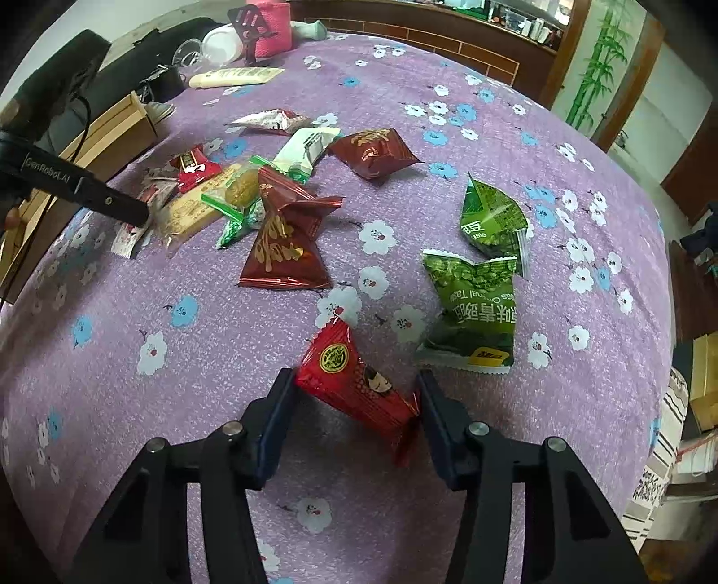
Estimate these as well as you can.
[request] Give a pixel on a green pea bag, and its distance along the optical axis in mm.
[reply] 476,306, 109 mm
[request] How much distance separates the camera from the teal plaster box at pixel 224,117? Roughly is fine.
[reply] This image doesn't seem to have a teal plaster box in it.
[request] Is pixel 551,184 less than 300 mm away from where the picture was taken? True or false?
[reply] true
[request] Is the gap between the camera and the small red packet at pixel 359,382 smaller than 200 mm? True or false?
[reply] true
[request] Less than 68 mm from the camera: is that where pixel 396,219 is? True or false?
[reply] false
